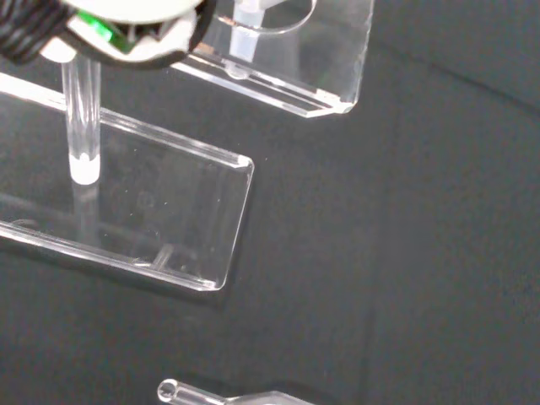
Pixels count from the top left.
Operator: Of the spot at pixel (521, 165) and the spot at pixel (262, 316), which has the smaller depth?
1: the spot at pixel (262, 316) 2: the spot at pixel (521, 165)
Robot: 1
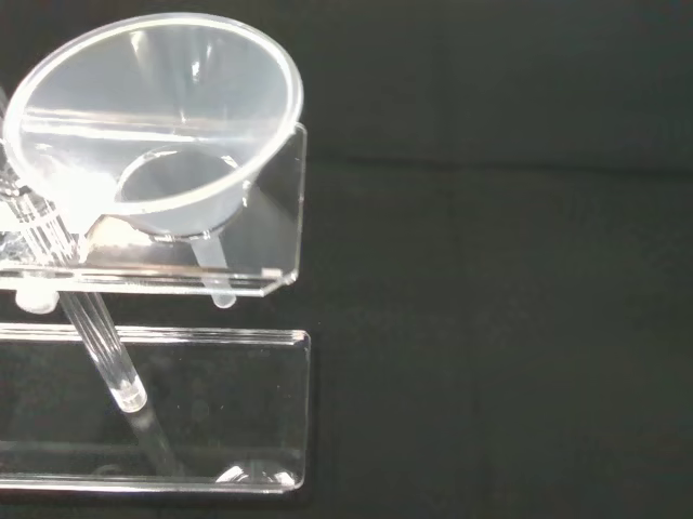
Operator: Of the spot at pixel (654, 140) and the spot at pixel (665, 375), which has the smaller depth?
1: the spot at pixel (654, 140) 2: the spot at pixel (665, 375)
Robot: 2
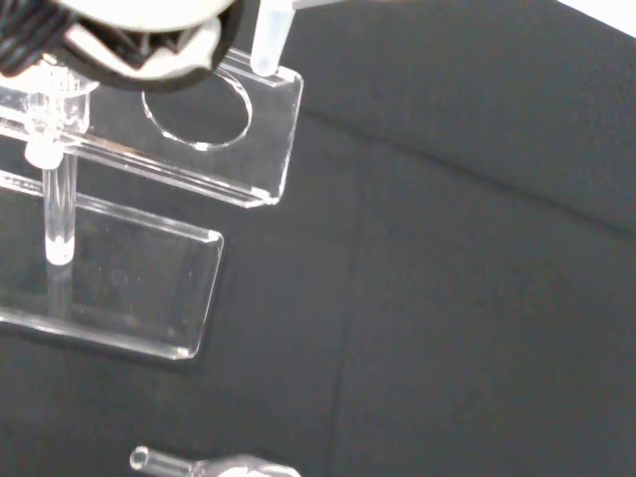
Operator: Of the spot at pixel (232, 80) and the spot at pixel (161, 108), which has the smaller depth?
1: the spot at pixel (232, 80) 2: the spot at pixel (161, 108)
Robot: 1
